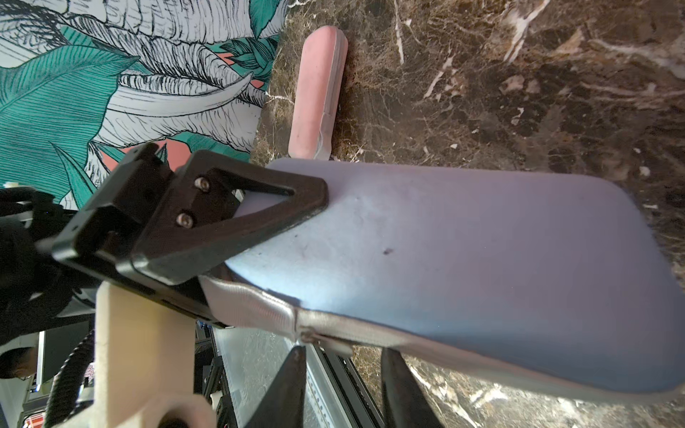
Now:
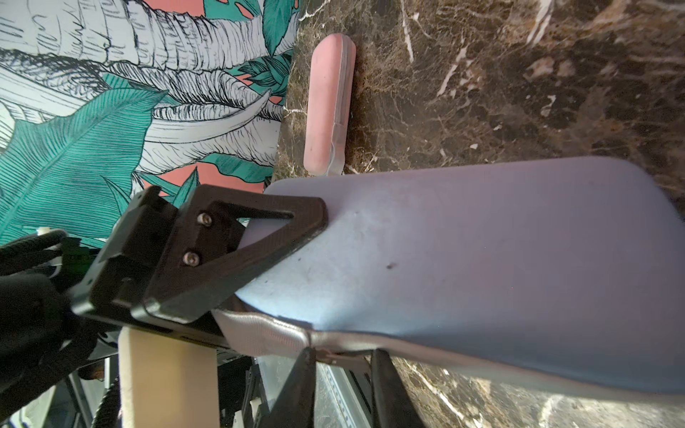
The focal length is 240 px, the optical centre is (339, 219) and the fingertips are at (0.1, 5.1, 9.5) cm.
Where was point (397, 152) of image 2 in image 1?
[383, 146]
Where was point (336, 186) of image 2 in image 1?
[338, 169]
